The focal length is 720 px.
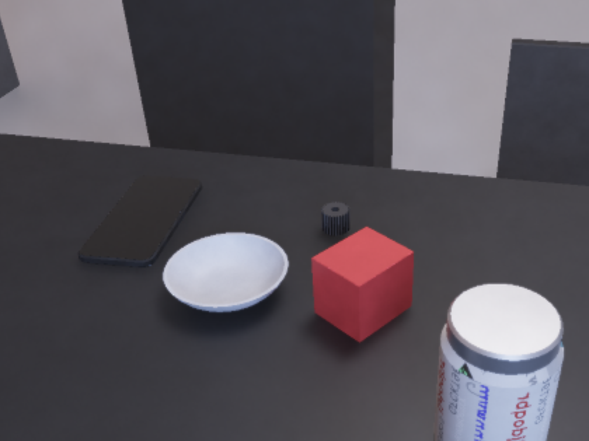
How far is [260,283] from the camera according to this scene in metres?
0.627

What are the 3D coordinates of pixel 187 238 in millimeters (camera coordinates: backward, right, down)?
(-699, -102, 18)

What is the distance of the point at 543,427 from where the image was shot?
0.408 meters

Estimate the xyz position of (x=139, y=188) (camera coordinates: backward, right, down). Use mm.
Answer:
(-769, -161, -33)

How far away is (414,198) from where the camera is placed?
2.421ft

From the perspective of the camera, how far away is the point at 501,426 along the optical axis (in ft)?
1.294

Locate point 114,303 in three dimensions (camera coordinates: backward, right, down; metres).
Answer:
(-0.624, -0.151, 0.070)

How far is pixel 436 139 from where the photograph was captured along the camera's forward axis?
2.581m

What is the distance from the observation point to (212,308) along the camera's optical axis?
576mm

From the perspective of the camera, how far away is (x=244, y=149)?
1932 millimetres

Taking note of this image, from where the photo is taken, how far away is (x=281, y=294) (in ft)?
2.028

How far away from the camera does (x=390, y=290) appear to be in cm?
56.1
